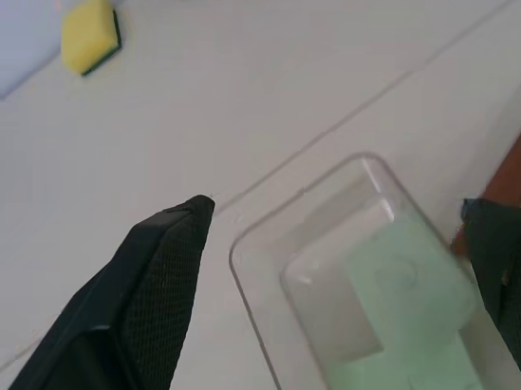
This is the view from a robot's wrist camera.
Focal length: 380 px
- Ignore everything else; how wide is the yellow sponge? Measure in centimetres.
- 8.6 centimeters
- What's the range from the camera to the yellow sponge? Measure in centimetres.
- 45.5 centimeters
